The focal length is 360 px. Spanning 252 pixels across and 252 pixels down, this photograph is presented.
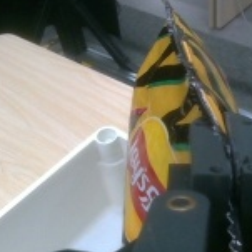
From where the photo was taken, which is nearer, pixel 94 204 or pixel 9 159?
pixel 94 204

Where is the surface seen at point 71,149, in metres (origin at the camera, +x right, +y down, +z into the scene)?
(-0.056, 0.025, 0.400)

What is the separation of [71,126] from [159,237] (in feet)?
1.22

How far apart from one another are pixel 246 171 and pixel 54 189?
0.22 m

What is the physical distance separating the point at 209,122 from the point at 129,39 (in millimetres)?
1661

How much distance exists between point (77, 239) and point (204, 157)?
0.832 ft

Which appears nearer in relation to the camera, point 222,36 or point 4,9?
point 4,9

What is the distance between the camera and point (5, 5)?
4.481 feet

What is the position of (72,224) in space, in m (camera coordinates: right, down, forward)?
(-0.041, 0.079, 0.304)

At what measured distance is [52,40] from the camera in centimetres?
159.9

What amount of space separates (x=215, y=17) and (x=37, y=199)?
5.027 feet

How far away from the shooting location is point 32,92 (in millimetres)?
482

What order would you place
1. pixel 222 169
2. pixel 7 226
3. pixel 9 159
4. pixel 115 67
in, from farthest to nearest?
1. pixel 115 67
2. pixel 9 159
3. pixel 7 226
4. pixel 222 169

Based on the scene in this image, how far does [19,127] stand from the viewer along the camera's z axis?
43.8 centimetres

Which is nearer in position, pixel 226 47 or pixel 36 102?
pixel 36 102

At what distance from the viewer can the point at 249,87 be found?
4.475ft

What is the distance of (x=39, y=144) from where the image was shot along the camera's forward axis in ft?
1.36

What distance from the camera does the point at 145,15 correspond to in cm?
184.3

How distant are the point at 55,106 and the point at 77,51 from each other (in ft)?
3.94

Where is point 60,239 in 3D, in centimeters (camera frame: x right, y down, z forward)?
(-5.0, 9.0, 30.1)

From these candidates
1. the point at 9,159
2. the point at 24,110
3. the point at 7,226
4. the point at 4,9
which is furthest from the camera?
the point at 4,9

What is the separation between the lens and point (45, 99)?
467mm

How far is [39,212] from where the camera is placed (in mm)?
273
